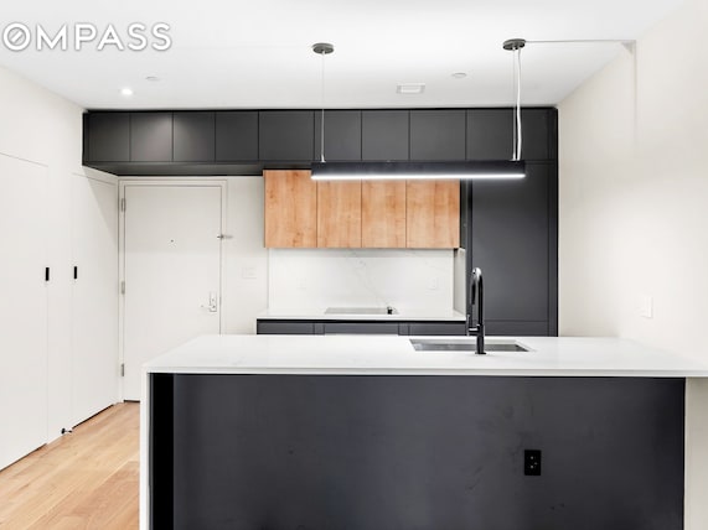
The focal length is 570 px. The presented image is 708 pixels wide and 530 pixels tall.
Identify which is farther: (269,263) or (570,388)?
(269,263)

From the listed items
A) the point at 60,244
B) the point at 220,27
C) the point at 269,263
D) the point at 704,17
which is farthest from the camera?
the point at 269,263

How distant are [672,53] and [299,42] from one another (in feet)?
6.09

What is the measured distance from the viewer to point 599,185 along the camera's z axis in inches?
140

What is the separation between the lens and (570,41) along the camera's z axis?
3.11 metres

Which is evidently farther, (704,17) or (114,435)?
(114,435)

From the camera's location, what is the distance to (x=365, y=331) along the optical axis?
4326mm

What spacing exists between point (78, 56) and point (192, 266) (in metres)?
2.21

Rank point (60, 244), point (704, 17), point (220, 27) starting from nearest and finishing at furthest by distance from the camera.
point (704, 17) < point (220, 27) < point (60, 244)

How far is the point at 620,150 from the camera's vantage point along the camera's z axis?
3.25 m

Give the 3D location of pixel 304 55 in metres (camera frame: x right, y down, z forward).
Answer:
(-0.29, -1.22, 3.29)

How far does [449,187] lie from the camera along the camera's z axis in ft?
15.1

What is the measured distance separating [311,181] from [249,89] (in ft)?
3.15

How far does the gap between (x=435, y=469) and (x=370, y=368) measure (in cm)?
66

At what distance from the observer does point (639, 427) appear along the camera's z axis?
2.60 m

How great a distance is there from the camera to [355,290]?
503 centimetres

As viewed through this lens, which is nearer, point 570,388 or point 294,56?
point 570,388

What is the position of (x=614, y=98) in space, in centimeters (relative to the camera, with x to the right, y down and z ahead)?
(152, -98, 335)

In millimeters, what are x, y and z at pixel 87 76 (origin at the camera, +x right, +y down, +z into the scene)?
(-1729, -1226, 3659)

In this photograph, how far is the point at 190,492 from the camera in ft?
8.57

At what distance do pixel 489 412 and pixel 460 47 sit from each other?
6.54 feet

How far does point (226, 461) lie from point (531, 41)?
2681mm

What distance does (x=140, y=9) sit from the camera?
8.83ft
